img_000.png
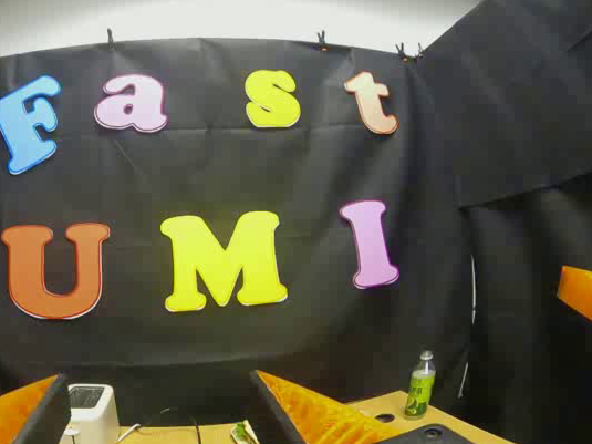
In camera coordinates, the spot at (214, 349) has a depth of 0.91 m.
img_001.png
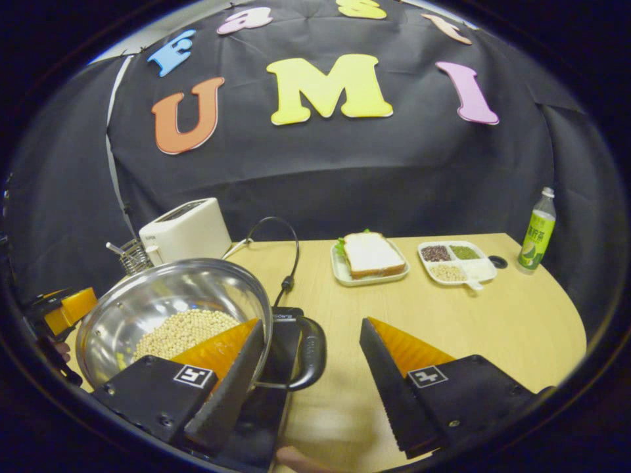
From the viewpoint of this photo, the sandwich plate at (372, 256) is 0.40 m away.
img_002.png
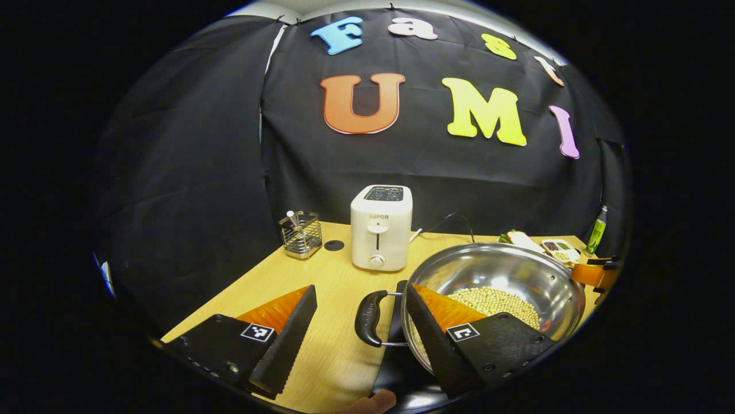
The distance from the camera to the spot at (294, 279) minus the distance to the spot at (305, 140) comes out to -0.30 m.
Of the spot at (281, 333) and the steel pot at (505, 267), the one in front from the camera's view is the spot at (281, 333).
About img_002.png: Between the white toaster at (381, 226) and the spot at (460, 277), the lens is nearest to the spot at (460, 277).
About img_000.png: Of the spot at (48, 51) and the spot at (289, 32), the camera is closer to the spot at (48, 51).
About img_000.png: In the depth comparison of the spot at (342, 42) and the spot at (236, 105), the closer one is the spot at (236, 105).
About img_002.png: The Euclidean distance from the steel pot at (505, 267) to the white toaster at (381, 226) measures 0.26 m.
